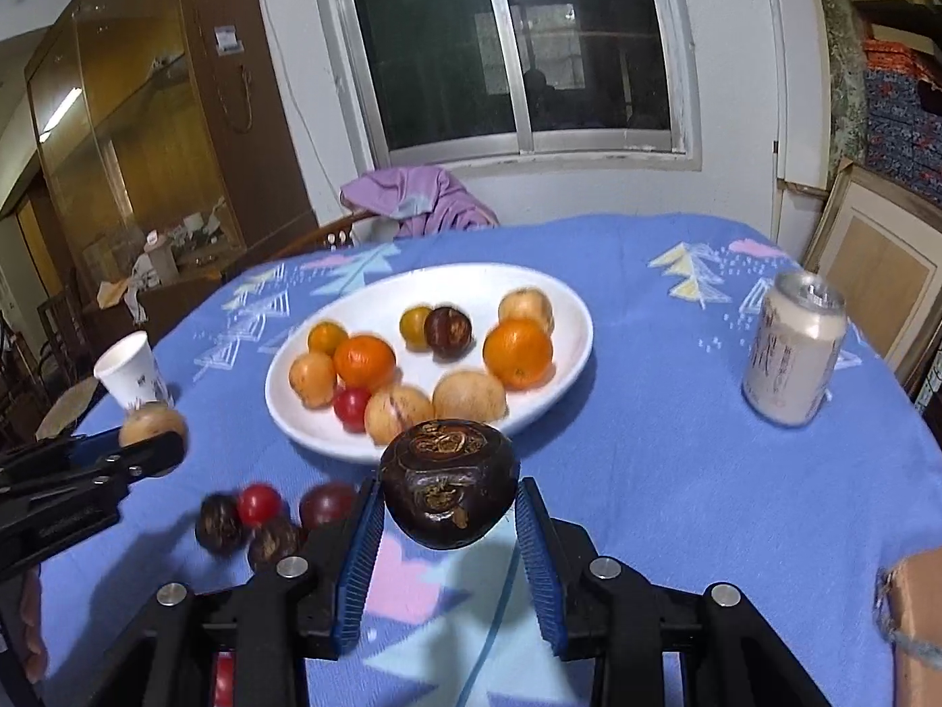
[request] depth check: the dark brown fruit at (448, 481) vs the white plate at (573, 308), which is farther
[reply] the white plate
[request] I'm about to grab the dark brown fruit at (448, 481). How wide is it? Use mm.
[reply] 41 mm
